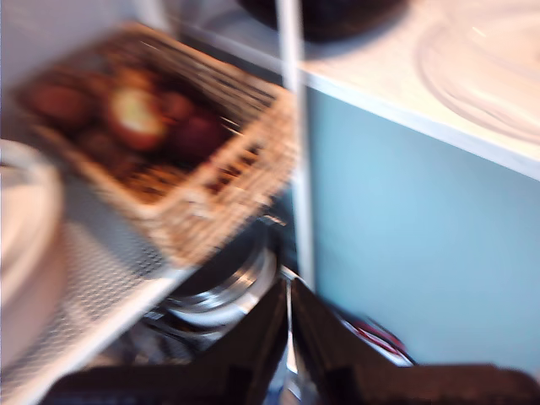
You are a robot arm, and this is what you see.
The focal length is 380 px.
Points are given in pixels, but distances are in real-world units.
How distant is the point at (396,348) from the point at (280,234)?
Approximately 33.9 cm.
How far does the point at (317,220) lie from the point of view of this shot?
It's roughly 69.9 cm from the lens.
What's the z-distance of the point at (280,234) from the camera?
I'd estimate 72.3 cm.
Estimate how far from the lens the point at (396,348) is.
Close to 78.3 cm.
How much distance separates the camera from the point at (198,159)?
Somewhere near 50.3 cm.
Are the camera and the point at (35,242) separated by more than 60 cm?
Nope
